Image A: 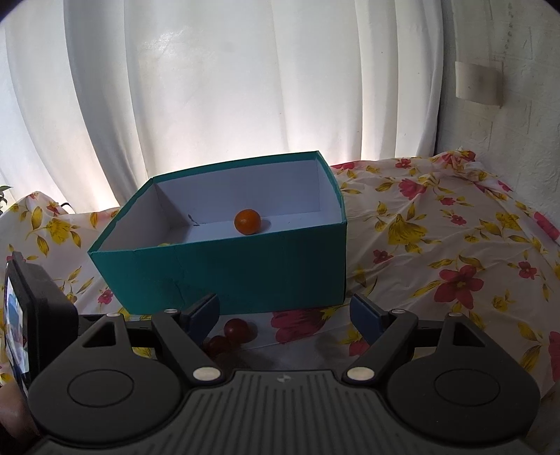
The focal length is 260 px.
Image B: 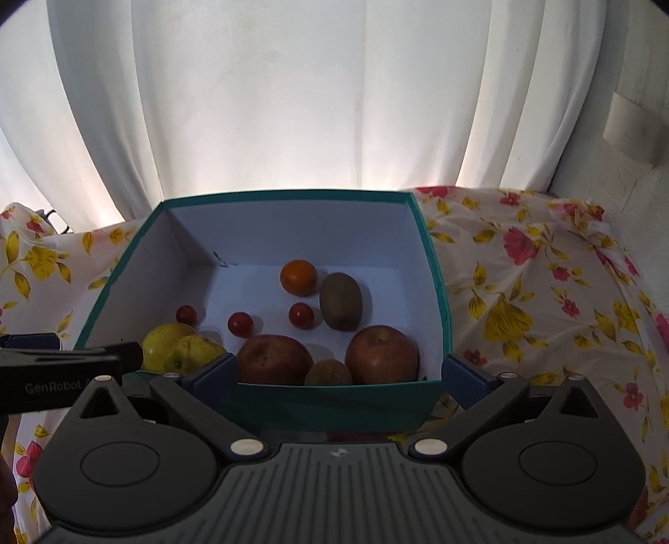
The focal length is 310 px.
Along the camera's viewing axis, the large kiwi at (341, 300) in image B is 12.3 inches out.
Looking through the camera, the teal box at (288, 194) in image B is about 12.5 inches away.
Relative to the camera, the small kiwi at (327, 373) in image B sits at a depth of 8.6 inches.
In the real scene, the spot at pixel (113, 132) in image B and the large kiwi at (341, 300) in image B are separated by 15.8 inches, point to point.
